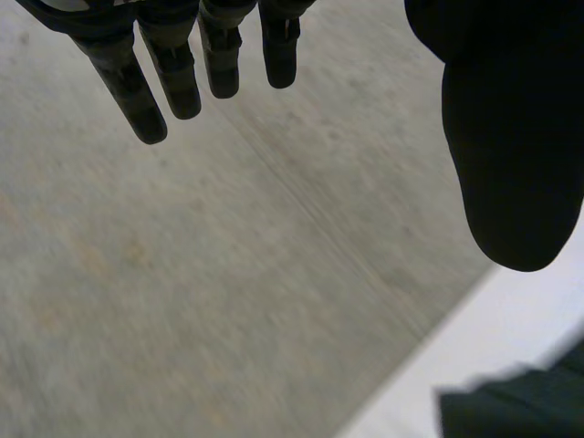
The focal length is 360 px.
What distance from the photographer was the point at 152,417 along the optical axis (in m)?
0.498

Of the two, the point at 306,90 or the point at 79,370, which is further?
the point at 306,90

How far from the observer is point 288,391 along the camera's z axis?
53.2cm

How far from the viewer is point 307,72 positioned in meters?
0.614

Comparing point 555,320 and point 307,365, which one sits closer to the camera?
point 555,320

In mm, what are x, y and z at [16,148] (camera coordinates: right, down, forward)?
(-405, -109, 521)

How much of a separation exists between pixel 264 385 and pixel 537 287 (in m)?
0.405

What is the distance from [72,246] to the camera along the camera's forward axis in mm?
514

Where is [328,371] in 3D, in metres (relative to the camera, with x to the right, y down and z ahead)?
(0.054, 0.229, 0.546)

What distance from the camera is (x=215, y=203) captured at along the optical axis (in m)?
0.556

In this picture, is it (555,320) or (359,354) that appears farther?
(359,354)

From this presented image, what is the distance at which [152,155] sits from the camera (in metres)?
0.551

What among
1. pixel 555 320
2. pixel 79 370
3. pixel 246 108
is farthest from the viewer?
pixel 246 108

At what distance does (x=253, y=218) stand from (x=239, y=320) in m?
0.157

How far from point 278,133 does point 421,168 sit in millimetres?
253

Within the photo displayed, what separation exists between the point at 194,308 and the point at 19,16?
1.722 ft

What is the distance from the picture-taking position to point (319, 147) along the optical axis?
59.7cm

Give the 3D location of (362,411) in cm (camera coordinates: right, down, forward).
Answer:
(10.6, 28.9, 54.0)

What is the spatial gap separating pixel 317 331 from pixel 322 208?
7.63 inches

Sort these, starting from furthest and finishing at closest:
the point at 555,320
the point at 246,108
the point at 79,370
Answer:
the point at 246,108 > the point at 79,370 > the point at 555,320

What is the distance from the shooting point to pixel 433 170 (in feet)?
2.048

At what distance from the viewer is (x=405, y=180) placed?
0.613 m

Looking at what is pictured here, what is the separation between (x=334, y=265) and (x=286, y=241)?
85mm
